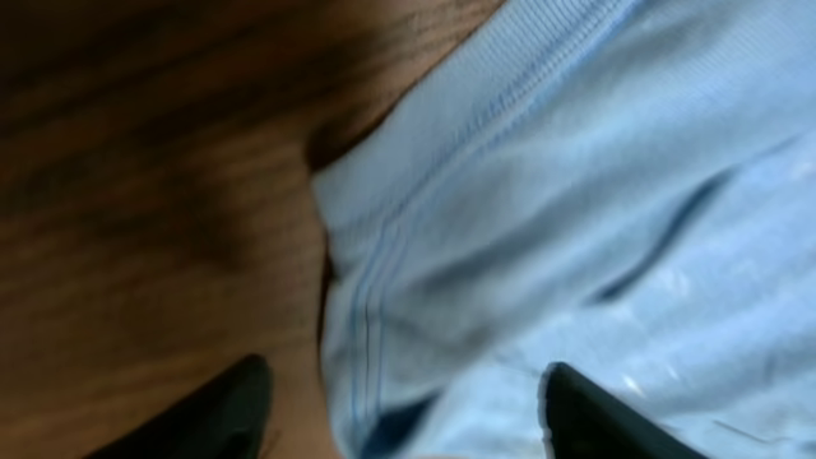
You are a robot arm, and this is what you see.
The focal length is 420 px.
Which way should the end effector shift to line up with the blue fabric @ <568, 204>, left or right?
Looks like right.
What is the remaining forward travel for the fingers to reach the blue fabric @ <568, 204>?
Looks like 4.1 cm.
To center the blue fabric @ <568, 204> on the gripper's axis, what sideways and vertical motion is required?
You'd move 4.7 cm to the right and 2.6 cm up.
